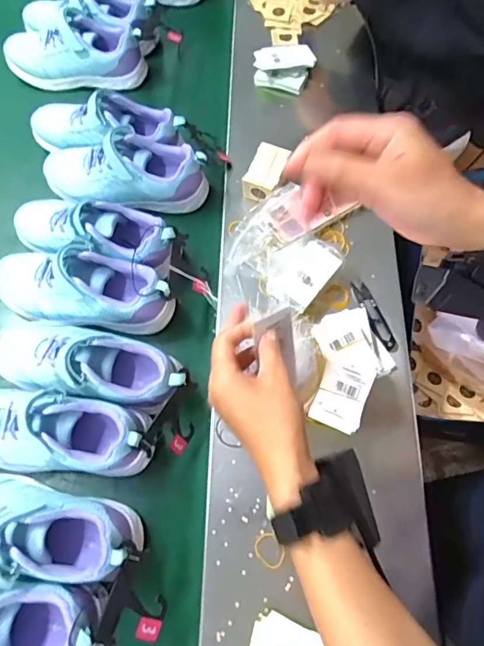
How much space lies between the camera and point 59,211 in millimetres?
621

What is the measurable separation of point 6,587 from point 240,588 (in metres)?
0.229

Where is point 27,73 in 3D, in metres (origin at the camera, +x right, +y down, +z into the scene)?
(-0.374, -0.433, 0.771)

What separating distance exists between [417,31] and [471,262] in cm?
56.7

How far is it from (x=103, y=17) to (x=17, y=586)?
2.820 ft

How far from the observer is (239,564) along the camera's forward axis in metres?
0.475

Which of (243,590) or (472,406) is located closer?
(243,590)

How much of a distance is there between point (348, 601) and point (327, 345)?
11.50 inches

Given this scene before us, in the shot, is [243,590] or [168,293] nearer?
[243,590]

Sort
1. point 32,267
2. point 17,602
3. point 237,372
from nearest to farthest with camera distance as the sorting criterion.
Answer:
point 237,372 < point 17,602 < point 32,267

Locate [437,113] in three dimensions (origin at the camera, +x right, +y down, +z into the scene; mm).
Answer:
(329, -352, 763)

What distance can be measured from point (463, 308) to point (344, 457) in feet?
0.469

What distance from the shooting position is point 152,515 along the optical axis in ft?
1.671

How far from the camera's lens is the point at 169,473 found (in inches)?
20.58

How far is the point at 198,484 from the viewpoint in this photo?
1.695 feet

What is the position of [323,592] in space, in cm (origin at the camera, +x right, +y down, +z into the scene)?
(4.9, 16.0, 26.9)

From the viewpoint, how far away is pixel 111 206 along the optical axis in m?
0.595

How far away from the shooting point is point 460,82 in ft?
2.566

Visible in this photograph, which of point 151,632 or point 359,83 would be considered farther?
point 359,83

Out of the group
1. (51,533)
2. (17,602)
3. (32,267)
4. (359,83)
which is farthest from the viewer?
(359,83)

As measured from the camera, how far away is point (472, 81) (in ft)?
2.541

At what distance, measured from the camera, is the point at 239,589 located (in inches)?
18.31

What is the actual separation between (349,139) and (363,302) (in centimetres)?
32.5
